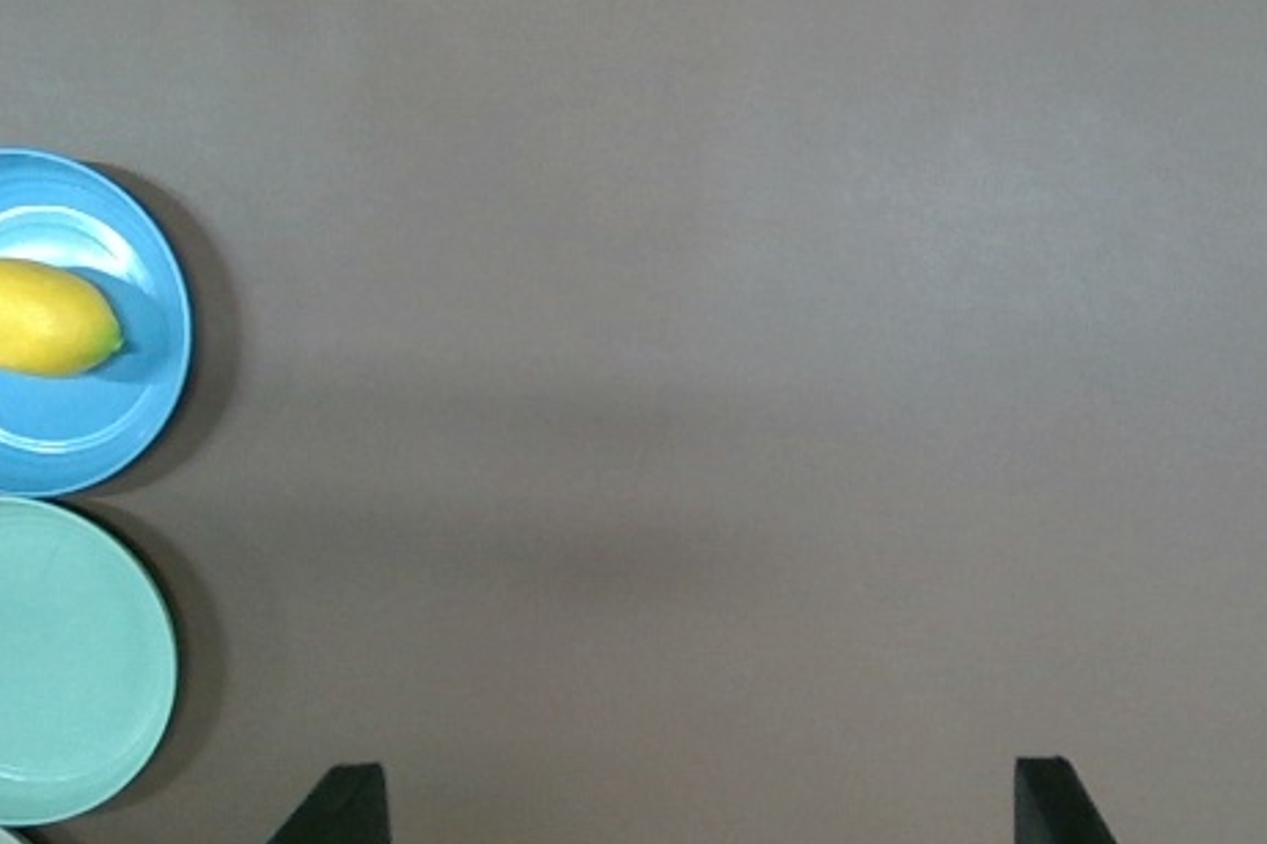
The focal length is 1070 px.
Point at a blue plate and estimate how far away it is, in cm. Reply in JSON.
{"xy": [86, 432], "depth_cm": 61.8}
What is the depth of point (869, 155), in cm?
59.7
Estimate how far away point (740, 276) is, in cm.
60.6
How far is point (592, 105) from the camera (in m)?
0.600
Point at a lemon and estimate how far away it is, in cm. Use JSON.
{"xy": [28, 317], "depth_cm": 56.3}
